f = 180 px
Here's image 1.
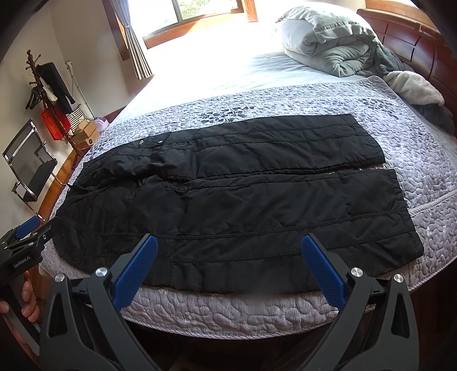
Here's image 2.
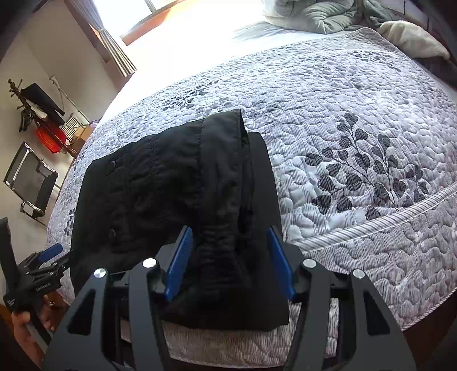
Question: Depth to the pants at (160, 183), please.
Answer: 14.7cm.

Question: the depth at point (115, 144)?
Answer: 45.2cm.

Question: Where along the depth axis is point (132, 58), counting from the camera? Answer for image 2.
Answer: 133.5cm.

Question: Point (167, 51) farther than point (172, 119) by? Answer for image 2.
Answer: 87.6cm.

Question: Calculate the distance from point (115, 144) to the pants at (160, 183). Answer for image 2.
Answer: 44.1cm.

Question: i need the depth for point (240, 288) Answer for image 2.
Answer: 12.2cm.

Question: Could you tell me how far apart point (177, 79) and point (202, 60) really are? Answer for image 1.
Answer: 59.8cm.

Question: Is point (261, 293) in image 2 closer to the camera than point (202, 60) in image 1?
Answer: Yes.

